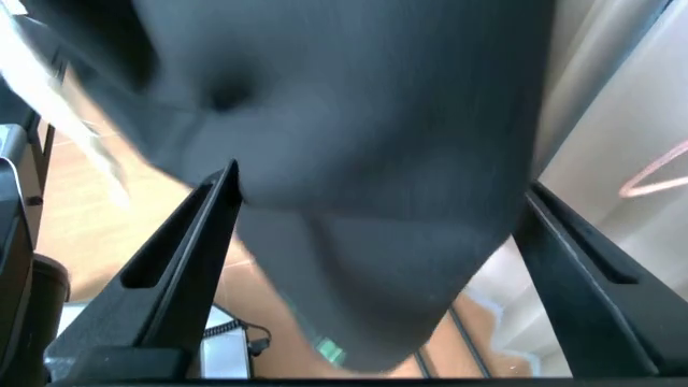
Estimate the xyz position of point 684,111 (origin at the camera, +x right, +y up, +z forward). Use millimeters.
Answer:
(465, 111, 464)

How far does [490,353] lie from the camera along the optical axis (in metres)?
1.052

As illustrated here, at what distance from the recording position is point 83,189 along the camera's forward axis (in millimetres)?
1336

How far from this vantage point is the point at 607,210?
643 millimetres

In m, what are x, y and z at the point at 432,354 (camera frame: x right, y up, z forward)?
(0.278, -0.492, 1.049)

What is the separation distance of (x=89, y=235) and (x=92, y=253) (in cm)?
7.8

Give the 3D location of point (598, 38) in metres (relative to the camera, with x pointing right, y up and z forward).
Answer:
(0.388, 0.234, 0.516)

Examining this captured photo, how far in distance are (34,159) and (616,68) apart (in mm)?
792

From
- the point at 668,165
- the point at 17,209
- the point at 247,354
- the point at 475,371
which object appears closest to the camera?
the point at 17,209

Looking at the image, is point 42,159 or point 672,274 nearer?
point 42,159

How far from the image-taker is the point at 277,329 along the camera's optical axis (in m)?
1.077

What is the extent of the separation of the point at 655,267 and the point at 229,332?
85.5 cm

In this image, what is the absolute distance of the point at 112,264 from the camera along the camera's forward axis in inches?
45.64

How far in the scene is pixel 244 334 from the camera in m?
0.816

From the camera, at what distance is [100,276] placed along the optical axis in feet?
3.724

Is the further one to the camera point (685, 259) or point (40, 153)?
point (685, 259)

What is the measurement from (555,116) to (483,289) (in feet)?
2.075

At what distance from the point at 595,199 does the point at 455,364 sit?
649 millimetres

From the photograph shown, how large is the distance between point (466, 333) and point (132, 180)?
1.358 metres

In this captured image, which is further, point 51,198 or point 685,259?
point 51,198

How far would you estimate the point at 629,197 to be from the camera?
1.947ft

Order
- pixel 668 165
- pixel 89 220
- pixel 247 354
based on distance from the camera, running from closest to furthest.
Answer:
pixel 668 165 → pixel 247 354 → pixel 89 220

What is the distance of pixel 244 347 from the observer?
80.4 cm
